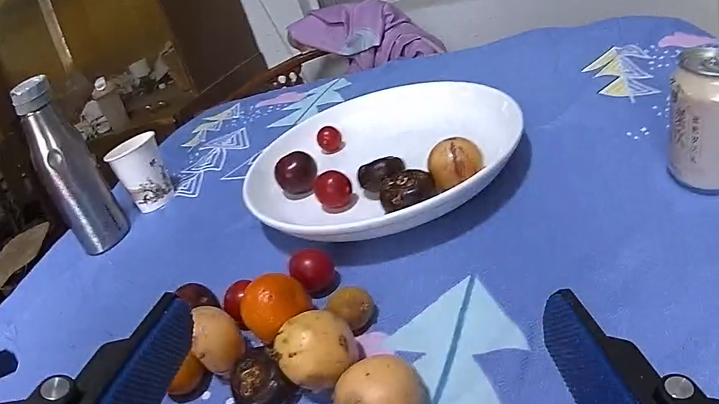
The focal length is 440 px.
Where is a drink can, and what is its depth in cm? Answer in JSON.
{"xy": [710, 102], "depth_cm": 21.9}
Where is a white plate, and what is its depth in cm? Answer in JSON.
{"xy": [404, 121], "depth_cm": 47.4}
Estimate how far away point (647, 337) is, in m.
0.186
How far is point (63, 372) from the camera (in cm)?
28.1
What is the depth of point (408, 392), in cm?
18.7
